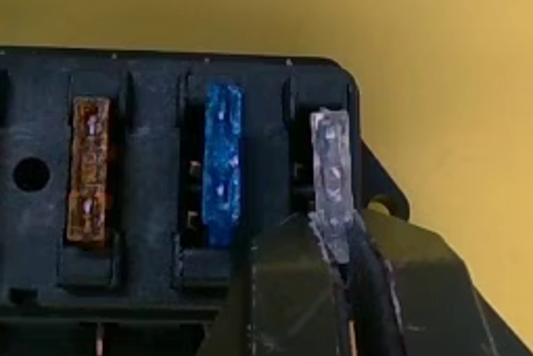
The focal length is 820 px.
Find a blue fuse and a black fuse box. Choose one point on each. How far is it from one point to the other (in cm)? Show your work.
Blue fuse: at (224, 112), depth ≈ 10.8 cm
Black fuse box: at (24, 296), depth ≈ 11.2 cm
Difference in the image plane ≈ 3.7 cm
Depth difference = 11.2 - 10.8 = 0.4 cm
Total distance = sqrt(difference in the image plane^2 + depth difference^2) = sqrt(3.7^2 + 0.4^2) = 3.7 cm
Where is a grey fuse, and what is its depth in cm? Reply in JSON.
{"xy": [331, 124], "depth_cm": 10.4}
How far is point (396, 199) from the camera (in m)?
0.13
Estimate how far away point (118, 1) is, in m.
0.14
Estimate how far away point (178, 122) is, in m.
0.12
